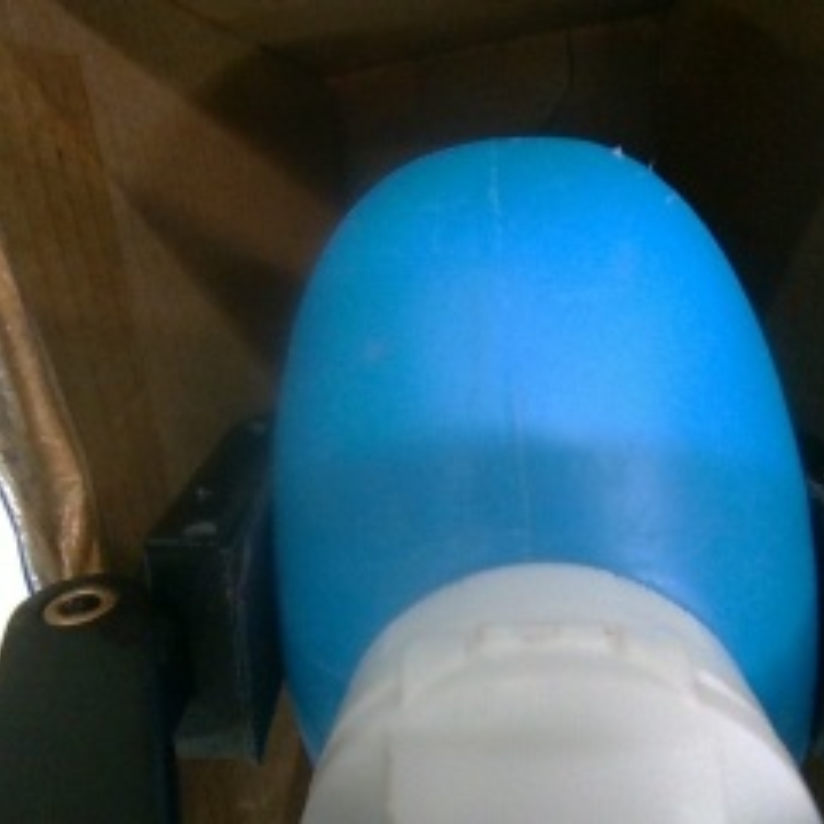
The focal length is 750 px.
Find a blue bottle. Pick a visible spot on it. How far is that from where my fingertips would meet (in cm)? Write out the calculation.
Where the fingertips would meet: at (503, 462), depth ≈ 11.4 cm
Blue bottle: at (533, 417), depth ≈ 7.0 cm
Forward = object depth - fingertip depth = 7.0 - 11.4 = -4.4 cm
Right of the fingertips ≈ -0.1 cm
Down from the fingertips ≈ -0.7 cm
Distance = √(forward² + right² + down²) = √((-4.4)² + (-0.1)² + (-0.7)²) = 4.5 cm
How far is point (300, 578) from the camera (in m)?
0.077
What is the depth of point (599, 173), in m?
0.079
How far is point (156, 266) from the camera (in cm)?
10.4
